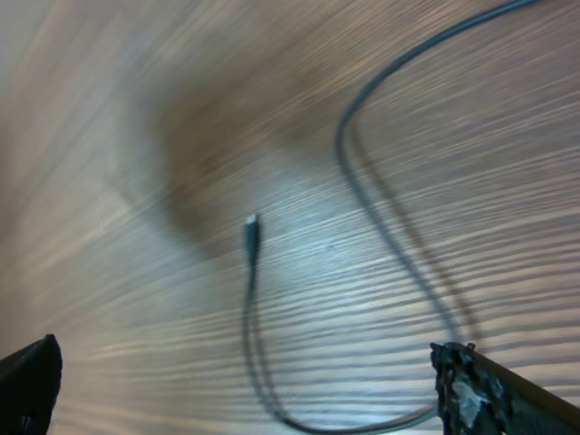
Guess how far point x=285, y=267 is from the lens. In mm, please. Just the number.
303

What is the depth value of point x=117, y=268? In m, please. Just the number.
0.449

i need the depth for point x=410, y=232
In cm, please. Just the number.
24.8

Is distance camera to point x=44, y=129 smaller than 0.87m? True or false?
true

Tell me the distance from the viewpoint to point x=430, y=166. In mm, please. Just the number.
241

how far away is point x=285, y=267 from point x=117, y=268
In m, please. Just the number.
0.250

